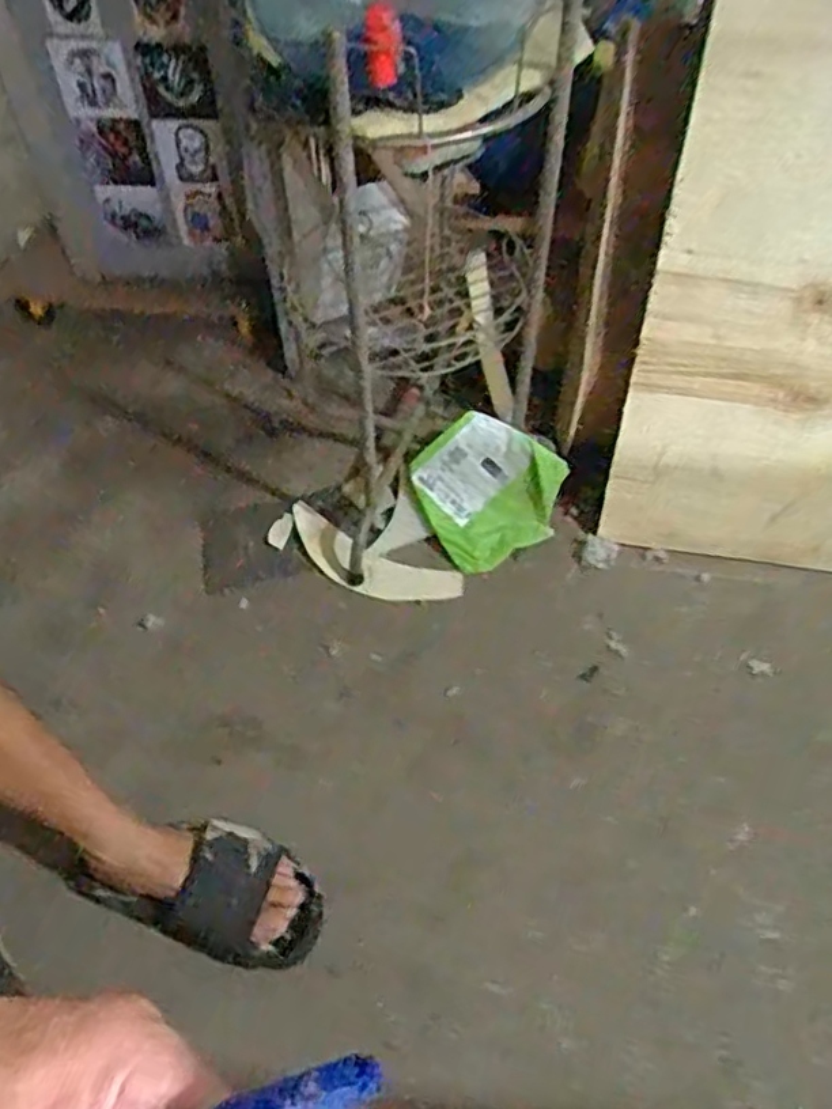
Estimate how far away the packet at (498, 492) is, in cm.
108.6
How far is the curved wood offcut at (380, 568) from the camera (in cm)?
108.0
